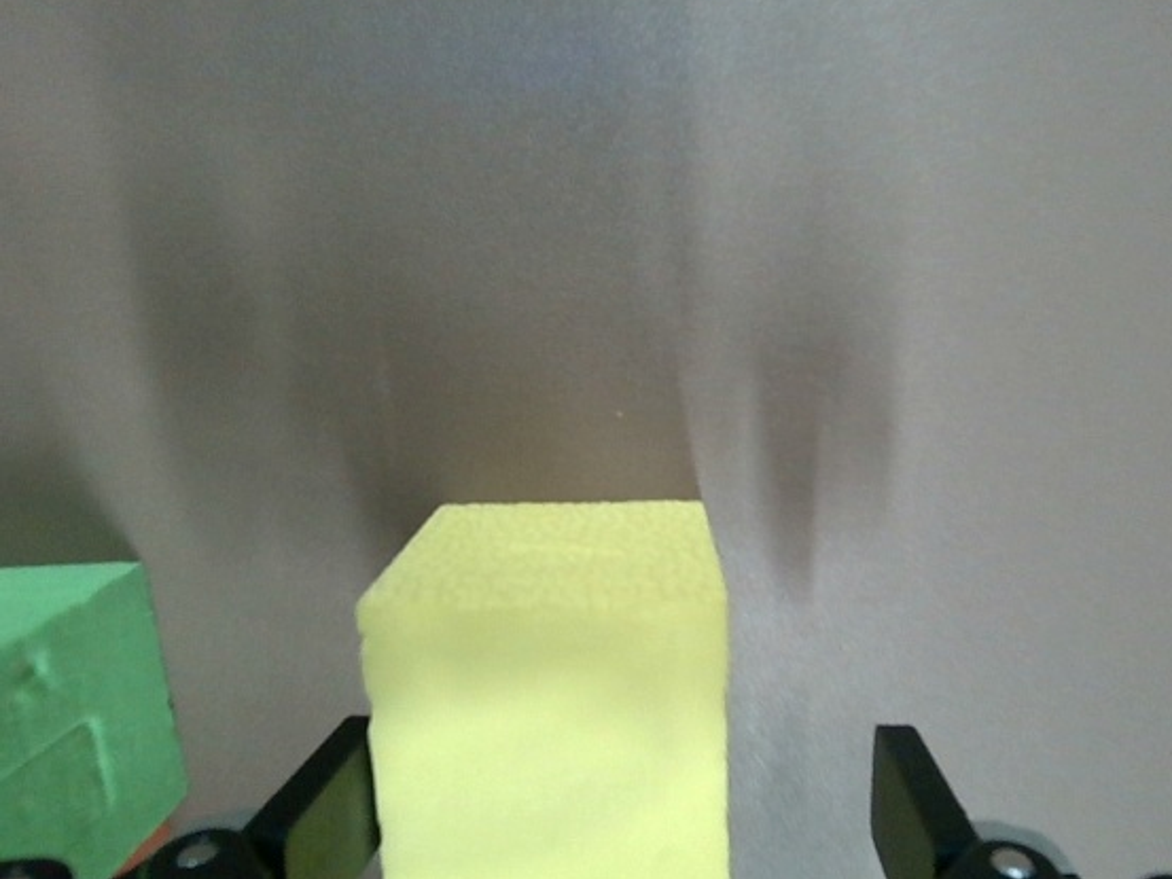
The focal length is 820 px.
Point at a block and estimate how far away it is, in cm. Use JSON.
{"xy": [547, 657], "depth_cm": 12.5}
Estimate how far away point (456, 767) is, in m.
0.128
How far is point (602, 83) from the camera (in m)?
0.167
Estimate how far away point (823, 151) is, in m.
0.172
